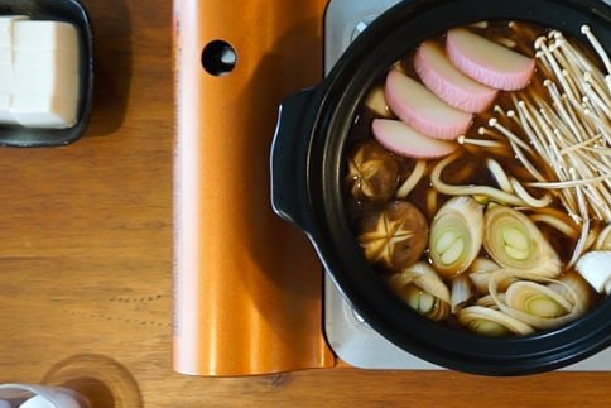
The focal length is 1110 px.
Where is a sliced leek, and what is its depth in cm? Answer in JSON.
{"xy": [456, 235], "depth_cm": 70.5}
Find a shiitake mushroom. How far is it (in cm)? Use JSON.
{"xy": [394, 235], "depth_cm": 70.4}
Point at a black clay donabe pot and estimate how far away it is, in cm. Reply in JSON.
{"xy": [551, 9], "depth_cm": 69.8}
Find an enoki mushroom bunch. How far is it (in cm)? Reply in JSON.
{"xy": [585, 133], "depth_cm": 71.2}
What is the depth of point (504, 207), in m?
0.70
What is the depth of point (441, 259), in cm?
70.6
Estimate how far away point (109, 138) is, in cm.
80.3
